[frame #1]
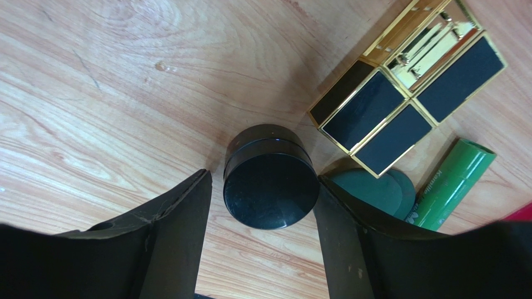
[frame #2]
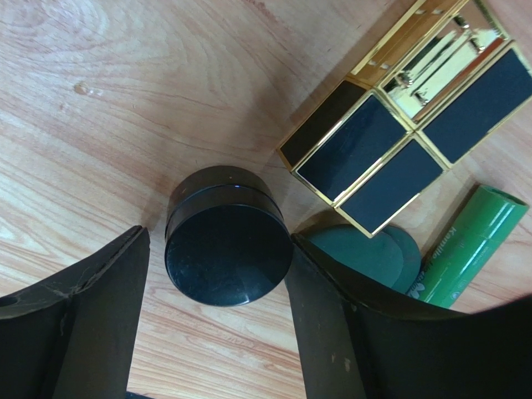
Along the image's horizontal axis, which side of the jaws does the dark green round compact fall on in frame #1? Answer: right
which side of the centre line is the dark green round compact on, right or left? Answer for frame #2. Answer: right
